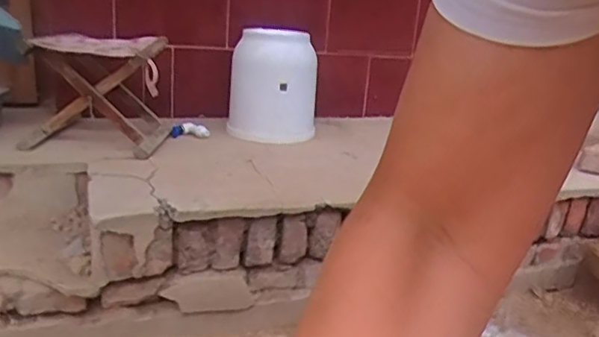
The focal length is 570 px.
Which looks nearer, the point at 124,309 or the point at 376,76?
the point at 124,309

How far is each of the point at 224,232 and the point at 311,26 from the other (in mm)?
788

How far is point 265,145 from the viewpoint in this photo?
1430mm

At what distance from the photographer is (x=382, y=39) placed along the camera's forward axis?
1.881 metres

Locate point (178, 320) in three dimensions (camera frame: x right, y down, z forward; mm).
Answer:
(-236, 299, 1112)

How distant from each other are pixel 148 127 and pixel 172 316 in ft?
1.756

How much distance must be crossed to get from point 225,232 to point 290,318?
26.6 cm

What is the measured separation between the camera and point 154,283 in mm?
1058

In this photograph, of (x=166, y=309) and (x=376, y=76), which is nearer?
(x=166, y=309)

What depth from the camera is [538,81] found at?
0.237m

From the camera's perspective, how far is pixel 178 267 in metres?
1.076

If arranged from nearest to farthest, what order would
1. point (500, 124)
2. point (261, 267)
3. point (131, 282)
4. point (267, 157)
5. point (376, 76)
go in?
point (500, 124) < point (131, 282) < point (261, 267) < point (267, 157) < point (376, 76)

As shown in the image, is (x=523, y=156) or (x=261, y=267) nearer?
(x=523, y=156)

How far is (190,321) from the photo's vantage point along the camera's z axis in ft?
3.681

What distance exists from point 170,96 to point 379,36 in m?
0.719

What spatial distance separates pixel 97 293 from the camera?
40.08 inches

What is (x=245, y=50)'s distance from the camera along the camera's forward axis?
56.58 inches

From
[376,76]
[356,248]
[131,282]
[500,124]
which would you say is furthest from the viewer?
[376,76]

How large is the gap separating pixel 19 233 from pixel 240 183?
470mm

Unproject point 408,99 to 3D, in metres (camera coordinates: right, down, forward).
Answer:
(0.053, -0.034, 0.278)

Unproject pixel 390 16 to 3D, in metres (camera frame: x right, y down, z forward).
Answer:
(0.304, -0.510, 1.906)

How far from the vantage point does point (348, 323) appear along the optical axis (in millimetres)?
261

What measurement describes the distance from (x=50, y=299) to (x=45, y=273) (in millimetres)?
52
